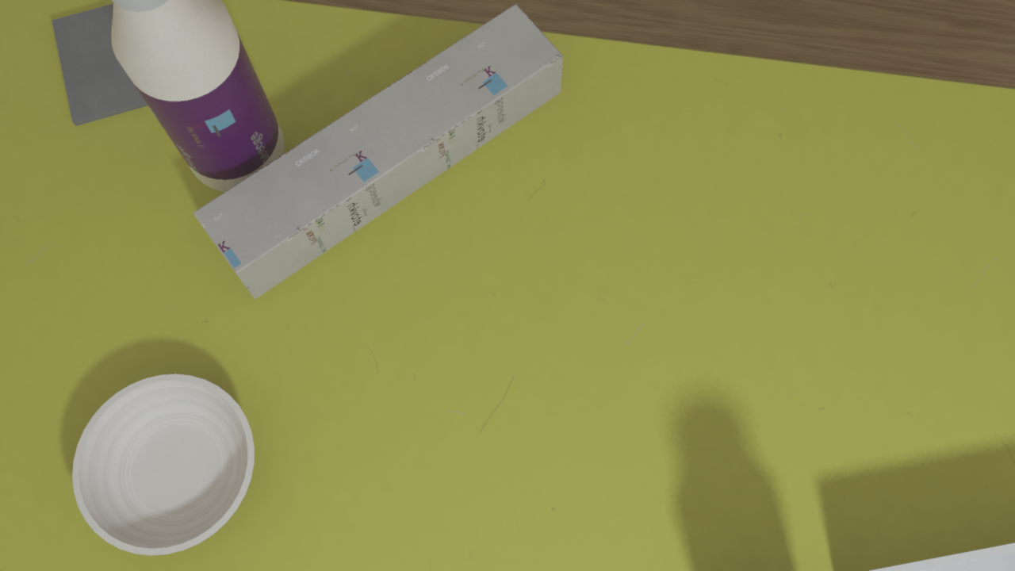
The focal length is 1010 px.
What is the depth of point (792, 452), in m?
0.490
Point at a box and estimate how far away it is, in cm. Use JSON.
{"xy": [382, 151], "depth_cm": 50.6}
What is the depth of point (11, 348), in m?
0.513
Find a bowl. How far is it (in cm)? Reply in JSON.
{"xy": [163, 464], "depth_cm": 48.8}
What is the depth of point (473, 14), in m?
1.629
